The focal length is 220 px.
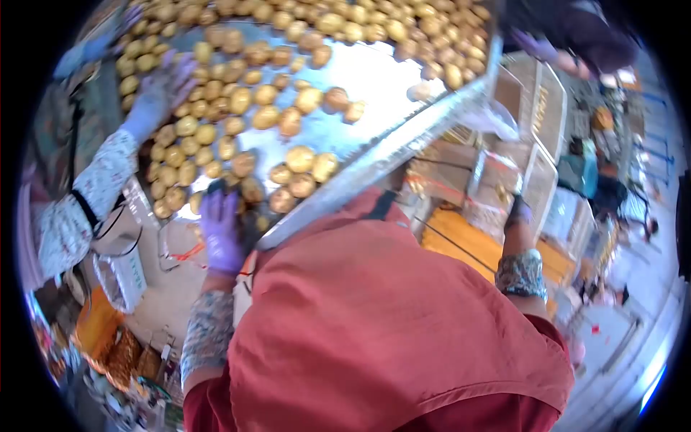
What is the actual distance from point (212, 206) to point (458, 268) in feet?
1.170

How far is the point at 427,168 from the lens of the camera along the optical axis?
1064 mm

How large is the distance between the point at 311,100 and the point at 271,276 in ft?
0.936

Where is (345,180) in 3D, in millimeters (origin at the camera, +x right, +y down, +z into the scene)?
(-18, -76, 369)

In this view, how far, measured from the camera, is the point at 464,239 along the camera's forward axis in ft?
4.119

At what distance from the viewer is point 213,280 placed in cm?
31.3

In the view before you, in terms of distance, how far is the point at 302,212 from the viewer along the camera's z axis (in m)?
0.379

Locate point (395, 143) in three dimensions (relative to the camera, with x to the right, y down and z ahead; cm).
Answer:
(7.0, -14.6, 37.0)

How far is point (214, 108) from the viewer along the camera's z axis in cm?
28.9

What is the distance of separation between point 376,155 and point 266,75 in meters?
0.258

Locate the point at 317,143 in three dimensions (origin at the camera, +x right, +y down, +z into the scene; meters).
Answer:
(-0.073, -0.154, 0.394)

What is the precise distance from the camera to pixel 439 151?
3.461ft

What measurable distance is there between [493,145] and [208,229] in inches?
49.05

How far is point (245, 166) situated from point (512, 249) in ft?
1.686

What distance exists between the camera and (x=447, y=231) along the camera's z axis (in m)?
1.260

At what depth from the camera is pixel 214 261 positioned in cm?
30.7

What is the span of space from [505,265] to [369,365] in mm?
324

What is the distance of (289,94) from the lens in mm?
347
